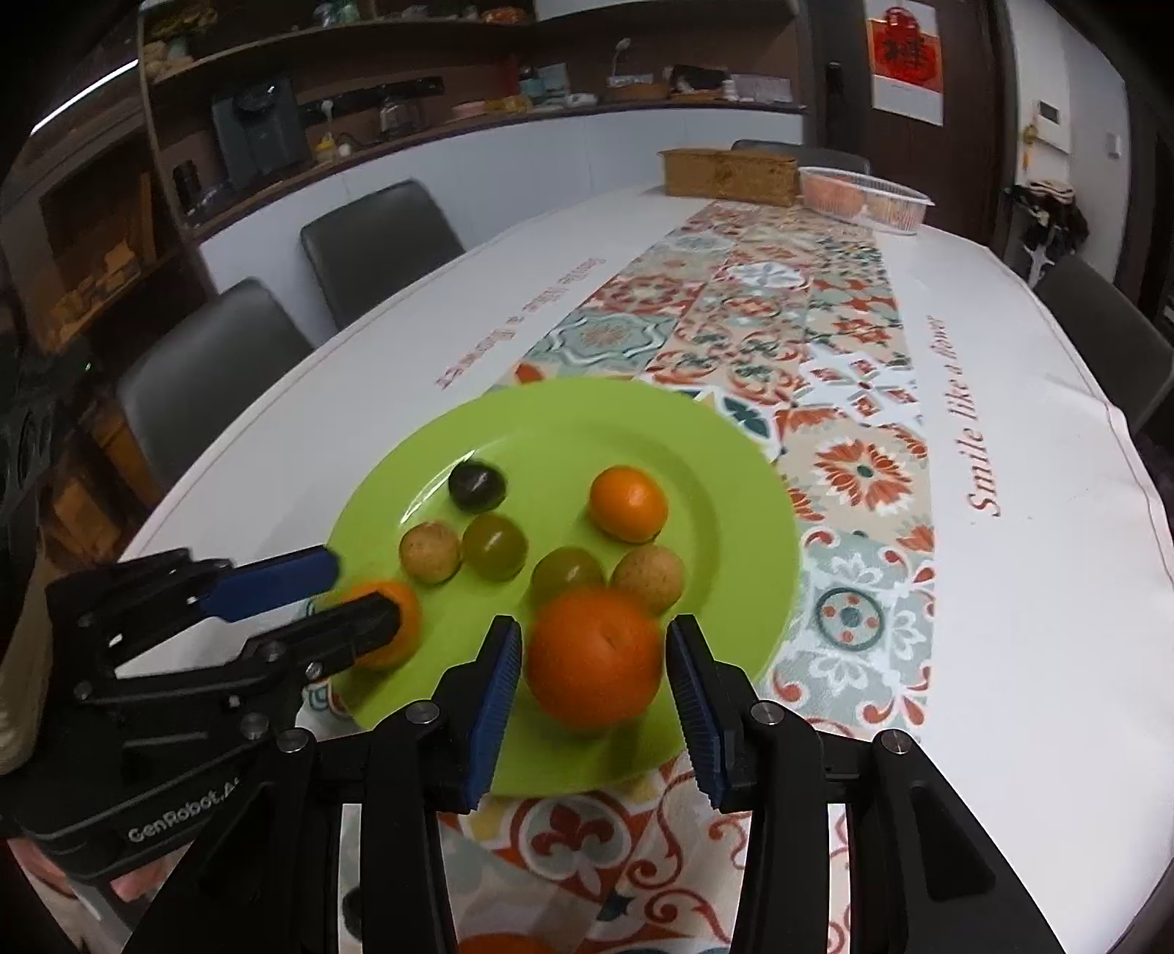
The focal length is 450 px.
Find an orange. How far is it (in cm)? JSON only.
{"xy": [596, 650], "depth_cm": 10.1}
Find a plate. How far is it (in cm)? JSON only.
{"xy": [552, 435], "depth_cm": 24.5}
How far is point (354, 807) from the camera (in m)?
0.132
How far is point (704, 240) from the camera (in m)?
0.493
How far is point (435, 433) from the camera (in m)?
0.247
